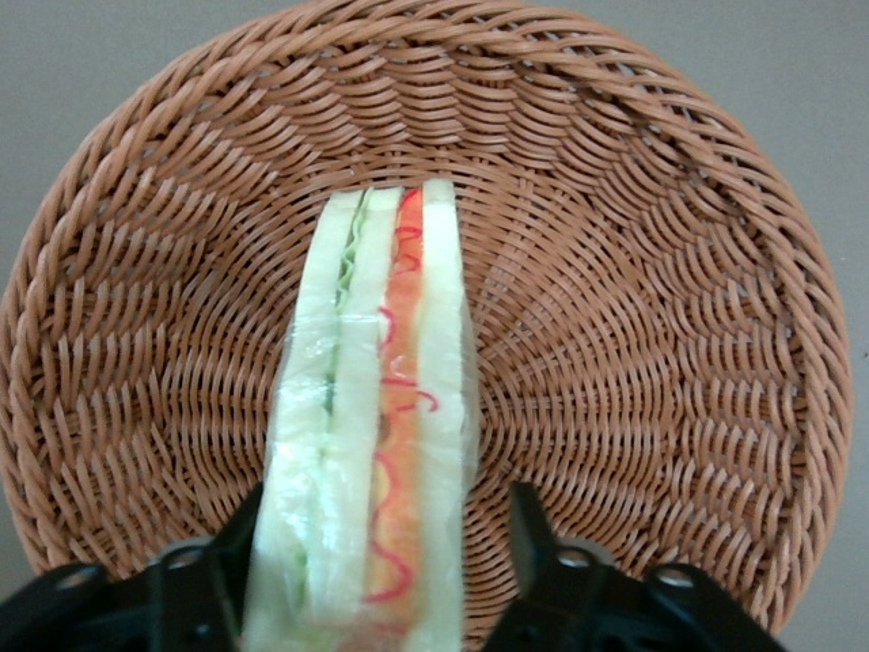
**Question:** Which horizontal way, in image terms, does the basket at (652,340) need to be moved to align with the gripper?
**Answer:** left

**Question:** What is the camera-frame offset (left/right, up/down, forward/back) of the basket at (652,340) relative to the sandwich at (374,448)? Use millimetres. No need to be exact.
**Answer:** right: 103 mm; up: 26 mm; forward: 86 mm

